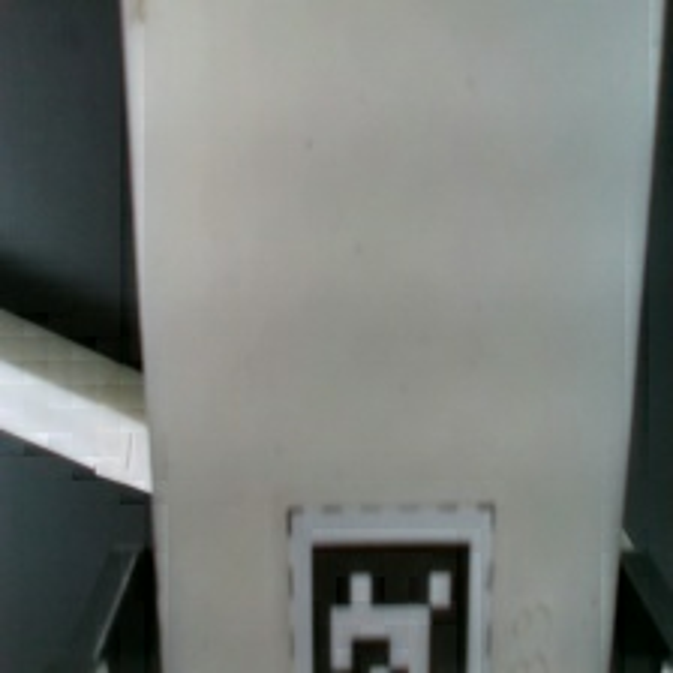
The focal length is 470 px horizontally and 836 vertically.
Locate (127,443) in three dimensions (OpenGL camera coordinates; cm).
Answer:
(-10.7, -3.2, -23.9)

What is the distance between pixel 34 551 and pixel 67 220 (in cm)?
11.6

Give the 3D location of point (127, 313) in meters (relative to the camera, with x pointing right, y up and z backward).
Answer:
(-0.114, 0.005, -0.254)

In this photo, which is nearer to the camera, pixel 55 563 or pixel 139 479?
pixel 139 479

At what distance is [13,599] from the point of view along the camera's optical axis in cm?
28.2

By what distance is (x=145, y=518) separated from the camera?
0.909 feet

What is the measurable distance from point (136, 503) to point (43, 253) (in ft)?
0.30

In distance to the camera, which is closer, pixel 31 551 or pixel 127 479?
pixel 127 479

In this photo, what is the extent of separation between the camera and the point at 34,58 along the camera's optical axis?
8.95 inches

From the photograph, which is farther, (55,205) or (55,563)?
(55,563)

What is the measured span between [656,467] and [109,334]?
0.32 m

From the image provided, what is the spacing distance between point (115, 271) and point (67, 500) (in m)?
0.09

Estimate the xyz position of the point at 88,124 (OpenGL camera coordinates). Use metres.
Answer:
(-0.124, 0.057, -0.234)

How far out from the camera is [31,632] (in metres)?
0.29

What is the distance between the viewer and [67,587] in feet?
0.93

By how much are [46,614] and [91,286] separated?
12.3 cm

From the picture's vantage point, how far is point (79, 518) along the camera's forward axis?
274 millimetres

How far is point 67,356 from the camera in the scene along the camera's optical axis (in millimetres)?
250

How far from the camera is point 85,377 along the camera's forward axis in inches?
9.67

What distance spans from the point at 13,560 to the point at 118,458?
9.6 centimetres

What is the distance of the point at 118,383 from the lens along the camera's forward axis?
25.1cm
